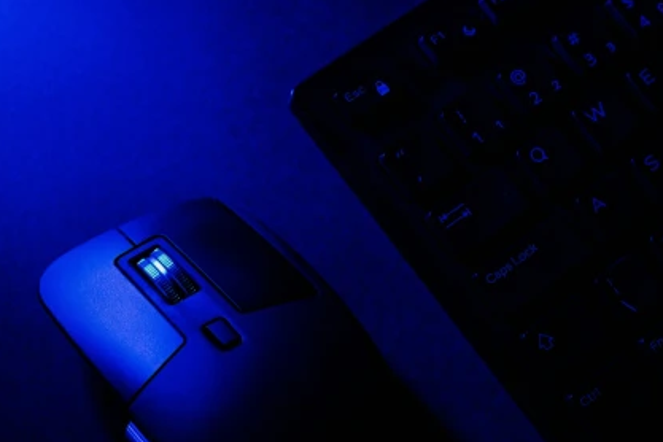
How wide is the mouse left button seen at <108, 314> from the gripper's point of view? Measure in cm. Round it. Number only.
2
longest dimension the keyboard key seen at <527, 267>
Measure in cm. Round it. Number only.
3
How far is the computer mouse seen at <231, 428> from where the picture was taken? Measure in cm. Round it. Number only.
35
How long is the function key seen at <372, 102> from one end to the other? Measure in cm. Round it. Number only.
2
